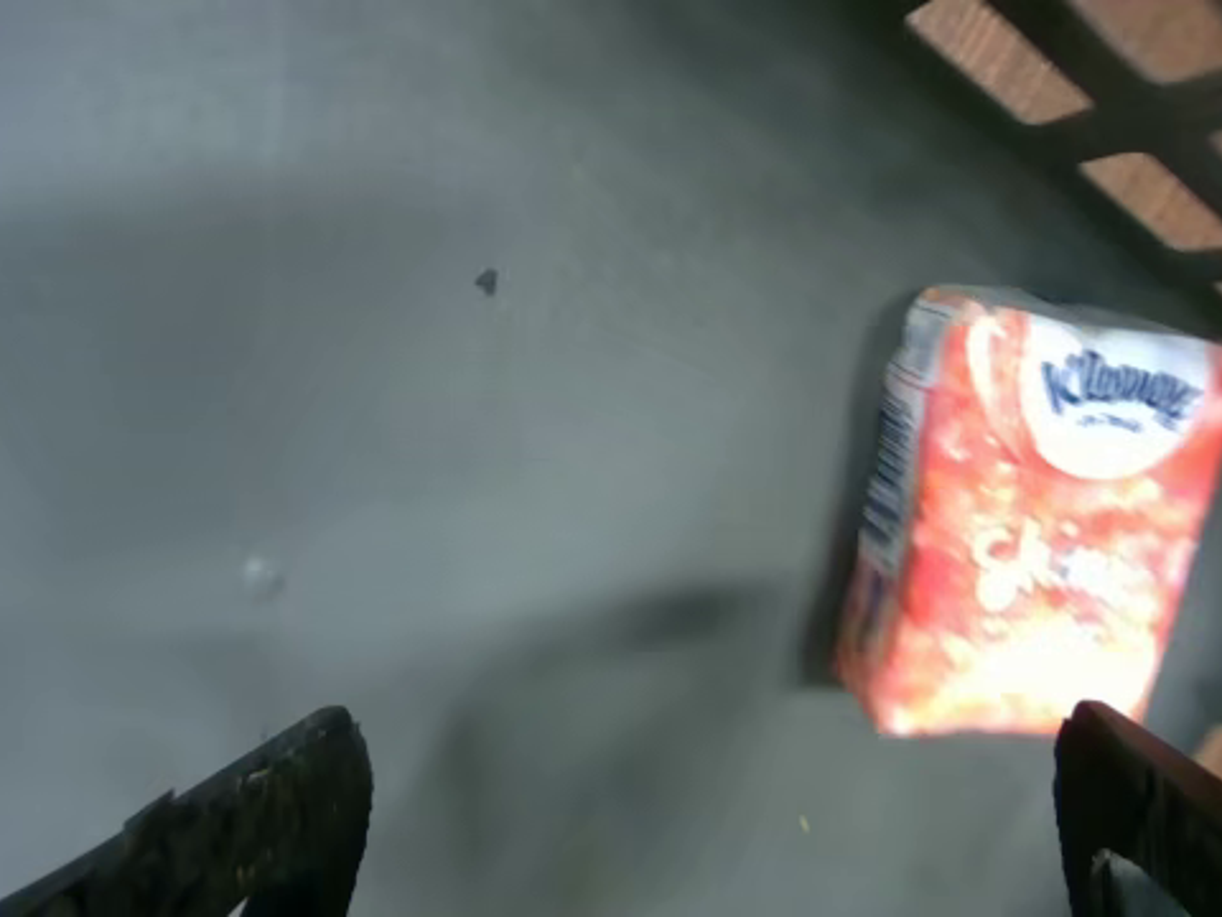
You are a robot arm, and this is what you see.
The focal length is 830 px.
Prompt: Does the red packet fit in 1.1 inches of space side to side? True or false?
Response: false

